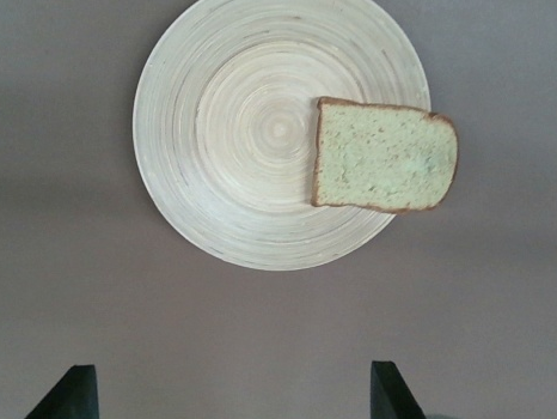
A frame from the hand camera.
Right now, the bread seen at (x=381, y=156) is 14.0 inches from the gripper tips.
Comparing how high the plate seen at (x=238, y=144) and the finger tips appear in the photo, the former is higher.
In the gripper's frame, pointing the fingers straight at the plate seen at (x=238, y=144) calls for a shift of 0.8 inches left and 3.5 inches up.
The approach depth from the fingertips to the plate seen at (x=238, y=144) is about 13.6 inches.
